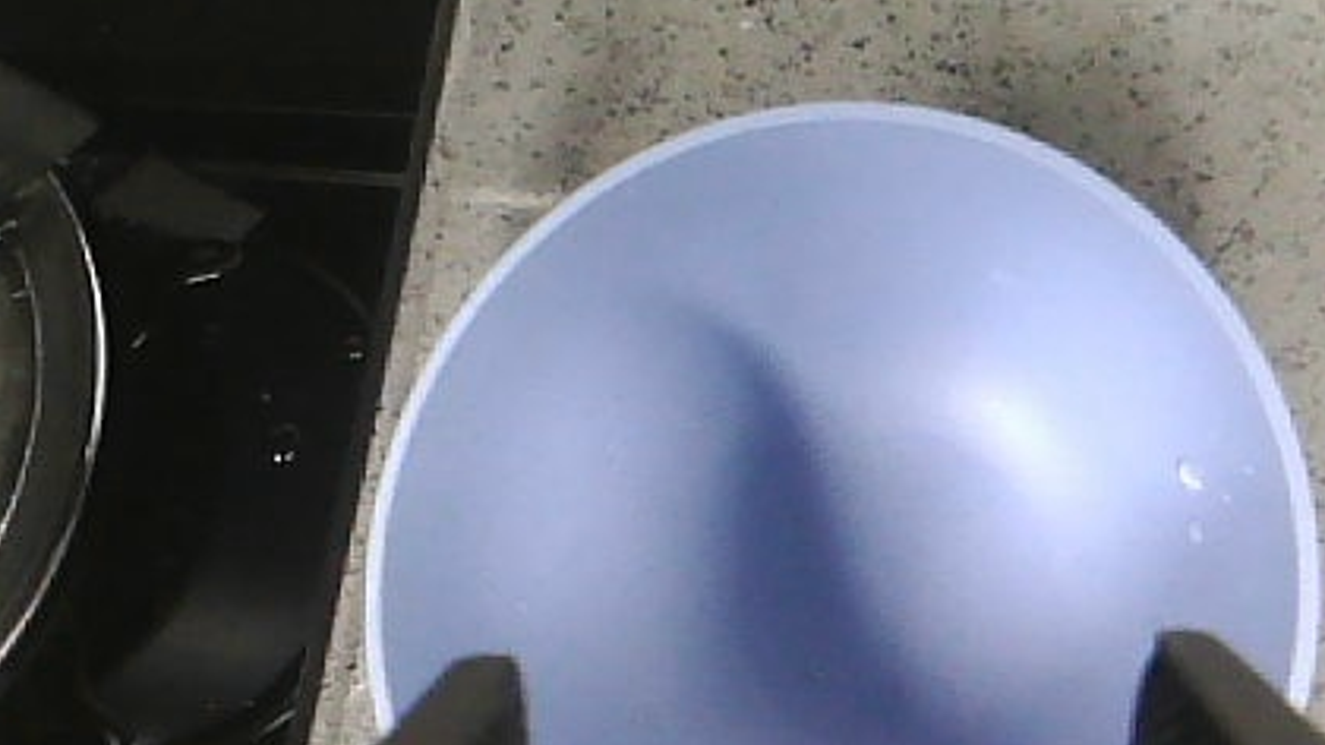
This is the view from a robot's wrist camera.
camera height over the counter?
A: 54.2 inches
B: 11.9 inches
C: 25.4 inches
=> B
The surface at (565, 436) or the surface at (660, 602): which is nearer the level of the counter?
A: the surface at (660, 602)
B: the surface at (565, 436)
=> A
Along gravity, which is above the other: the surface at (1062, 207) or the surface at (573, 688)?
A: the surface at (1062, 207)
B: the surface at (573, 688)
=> A
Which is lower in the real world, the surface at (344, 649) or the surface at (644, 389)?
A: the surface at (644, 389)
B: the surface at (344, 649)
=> B
